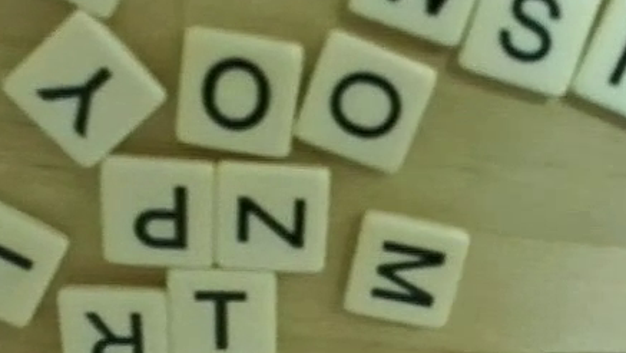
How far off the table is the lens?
~17.4 centimeters.
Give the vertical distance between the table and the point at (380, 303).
~0.0 centimeters.
